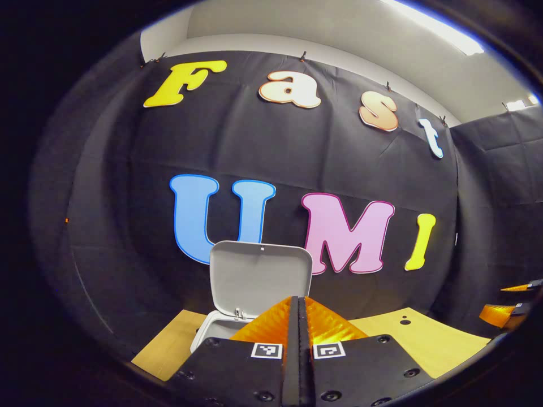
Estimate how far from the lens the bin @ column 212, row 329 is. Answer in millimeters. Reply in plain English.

Close to 269 mm.

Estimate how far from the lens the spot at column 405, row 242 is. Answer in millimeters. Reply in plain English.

Close to 576 mm.

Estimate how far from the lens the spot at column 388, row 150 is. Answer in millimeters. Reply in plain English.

Close to 579 mm.

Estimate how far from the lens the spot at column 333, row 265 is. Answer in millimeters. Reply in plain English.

Close to 554 mm.

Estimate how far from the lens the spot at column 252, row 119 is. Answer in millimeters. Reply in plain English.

Close to 532 mm.

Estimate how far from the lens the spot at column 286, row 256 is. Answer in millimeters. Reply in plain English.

Close to 309 mm.

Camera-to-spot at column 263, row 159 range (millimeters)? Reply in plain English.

The depth is 536 mm.

